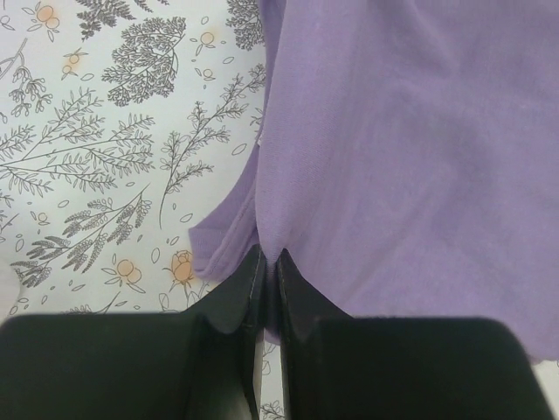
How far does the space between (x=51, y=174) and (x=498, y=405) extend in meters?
0.266

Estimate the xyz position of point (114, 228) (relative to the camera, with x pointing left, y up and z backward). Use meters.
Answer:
(0.103, -0.010, -0.222)

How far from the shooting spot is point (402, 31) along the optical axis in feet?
0.700

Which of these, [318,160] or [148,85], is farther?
[148,85]

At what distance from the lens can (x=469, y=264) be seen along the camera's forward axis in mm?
212

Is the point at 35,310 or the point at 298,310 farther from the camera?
the point at 35,310

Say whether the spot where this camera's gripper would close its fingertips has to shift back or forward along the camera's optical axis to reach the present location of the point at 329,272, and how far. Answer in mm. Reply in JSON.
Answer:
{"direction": "forward", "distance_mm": 47}

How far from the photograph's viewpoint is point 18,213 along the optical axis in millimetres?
228

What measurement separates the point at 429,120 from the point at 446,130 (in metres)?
0.013

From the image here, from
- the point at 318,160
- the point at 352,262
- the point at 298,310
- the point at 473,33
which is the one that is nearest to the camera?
the point at 298,310

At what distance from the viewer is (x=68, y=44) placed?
240mm

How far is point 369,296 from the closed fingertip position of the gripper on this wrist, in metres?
0.083

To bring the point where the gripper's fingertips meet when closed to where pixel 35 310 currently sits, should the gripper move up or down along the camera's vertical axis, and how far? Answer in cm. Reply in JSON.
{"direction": "down", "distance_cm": 4.5}

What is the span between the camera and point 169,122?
0.228m

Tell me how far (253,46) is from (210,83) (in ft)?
0.127

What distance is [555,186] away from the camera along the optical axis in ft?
0.709

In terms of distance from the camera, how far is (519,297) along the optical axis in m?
0.209

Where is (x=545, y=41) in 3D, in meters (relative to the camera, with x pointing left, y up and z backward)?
(-0.176, 0.110, -0.218)

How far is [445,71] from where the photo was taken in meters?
0.221

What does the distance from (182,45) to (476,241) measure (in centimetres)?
23.4

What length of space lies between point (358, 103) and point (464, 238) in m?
0.107

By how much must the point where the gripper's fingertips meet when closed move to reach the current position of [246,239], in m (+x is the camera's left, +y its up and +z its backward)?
(0.013, 0.003, -0.043)

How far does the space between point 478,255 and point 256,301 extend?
177 mm

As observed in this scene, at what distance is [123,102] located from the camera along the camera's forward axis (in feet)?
0.762

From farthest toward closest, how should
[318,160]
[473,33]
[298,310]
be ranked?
1. [473,33]
2. [318,160]
3. [298,310]

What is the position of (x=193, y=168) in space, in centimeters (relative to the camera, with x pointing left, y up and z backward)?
(5.2, 2.9, -22.4)

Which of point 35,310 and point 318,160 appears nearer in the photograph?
point 318,160
